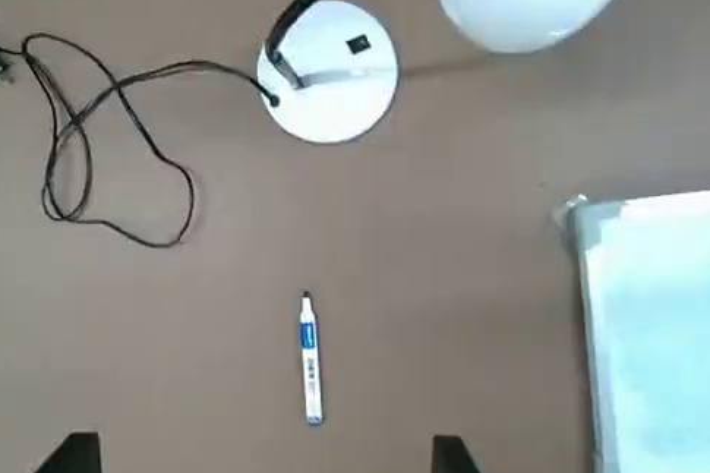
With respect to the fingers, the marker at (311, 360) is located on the right.
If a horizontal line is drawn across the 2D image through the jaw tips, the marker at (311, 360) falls above it.
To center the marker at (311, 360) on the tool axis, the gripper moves 1 in to the right and 4 in down.
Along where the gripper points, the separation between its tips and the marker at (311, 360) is 16 in.
